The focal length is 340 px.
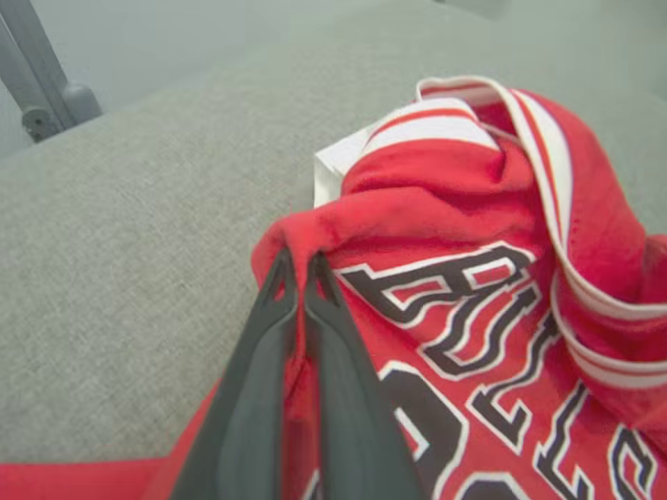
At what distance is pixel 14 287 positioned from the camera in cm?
11.6

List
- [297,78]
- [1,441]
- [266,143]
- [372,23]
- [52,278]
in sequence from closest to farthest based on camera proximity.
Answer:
1. [1,441]
2. [52,278]
3. [266,143]
4. [297,78]
5. [372,23]

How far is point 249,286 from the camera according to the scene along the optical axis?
134 mm

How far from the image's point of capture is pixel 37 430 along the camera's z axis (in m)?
0.09

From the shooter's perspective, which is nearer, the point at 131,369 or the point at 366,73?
the point at 131,369

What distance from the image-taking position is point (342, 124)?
0.22 metres

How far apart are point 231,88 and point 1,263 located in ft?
0.51

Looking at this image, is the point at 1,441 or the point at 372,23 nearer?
the point at 1,441

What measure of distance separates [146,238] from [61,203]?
4.9 centimetres

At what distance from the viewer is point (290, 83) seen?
22.9 centimetres

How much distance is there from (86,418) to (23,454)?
21 millimetres

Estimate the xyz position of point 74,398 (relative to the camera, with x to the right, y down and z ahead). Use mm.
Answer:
(-82, 48, 99)

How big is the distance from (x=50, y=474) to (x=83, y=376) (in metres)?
0.03

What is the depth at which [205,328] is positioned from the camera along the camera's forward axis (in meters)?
0.12

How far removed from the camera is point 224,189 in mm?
158

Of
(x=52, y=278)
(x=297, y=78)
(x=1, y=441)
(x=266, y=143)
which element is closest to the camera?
(x=1, y=441)

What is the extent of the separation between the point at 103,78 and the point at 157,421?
503mm

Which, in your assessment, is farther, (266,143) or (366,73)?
(366,73)

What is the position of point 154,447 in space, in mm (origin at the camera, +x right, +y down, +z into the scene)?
(-54, 60, 97)

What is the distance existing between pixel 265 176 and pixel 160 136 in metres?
0.06

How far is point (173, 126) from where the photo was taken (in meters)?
0.17

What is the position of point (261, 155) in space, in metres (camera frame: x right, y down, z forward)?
(-0.038, -0.050, 0.179)

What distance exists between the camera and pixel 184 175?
15.6 centimetres
